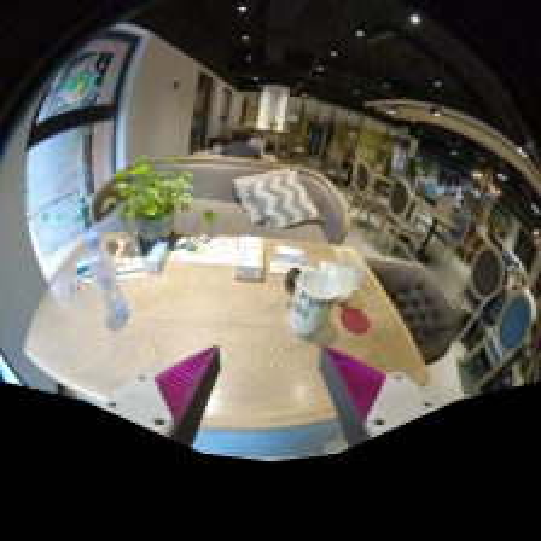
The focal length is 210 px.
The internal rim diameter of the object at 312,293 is 0.084 meters.
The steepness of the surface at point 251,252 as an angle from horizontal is 1°.
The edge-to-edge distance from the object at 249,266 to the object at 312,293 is 0.078 meters.
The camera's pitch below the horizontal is 39°.
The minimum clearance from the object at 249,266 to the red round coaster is 0.231 meters.
